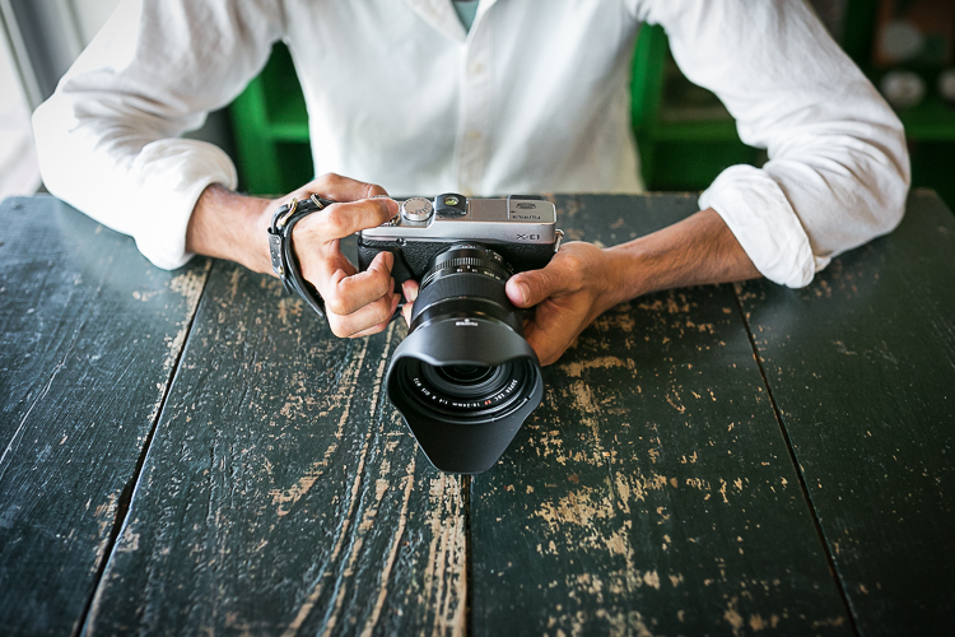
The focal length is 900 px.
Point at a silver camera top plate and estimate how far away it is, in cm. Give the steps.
Position in the image: (479, 224)
Opposite edges: (362, 232), (555, 217)
Size in the image = √((555 − 362)² + (232 − 217)²) = 194 px
Real size ≈ 12.2 cm
Distance = focal length × real size / size in the image = 900 × 12.2 / 194 = 56.6 cm
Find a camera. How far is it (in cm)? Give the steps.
Position in the image: (465, 322)
Opposite edges: (462, 473), (465, 198)
Size in the image = √((465 − 462)² + (473 − 198)²) = 275 px
Real size ≈ 16.4 cm
Distance = focal length × real size / size in the image = 900 × 16.4 / 275 = 53.7 cm
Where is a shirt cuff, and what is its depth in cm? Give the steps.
Position in the image: (173, 194)
Opposite edges: (150, 260), (194, 140)
Size in the image = √((194 − 150)² + (260 − 140)²) = 128 px
Real size ≈ 9.5 cm
Distance = focal length × real size / size in the image = 900 × 9.5 / 128 = 66.8 cm
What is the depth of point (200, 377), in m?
0.590
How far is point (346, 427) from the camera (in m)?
0.560
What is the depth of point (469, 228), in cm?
56.6
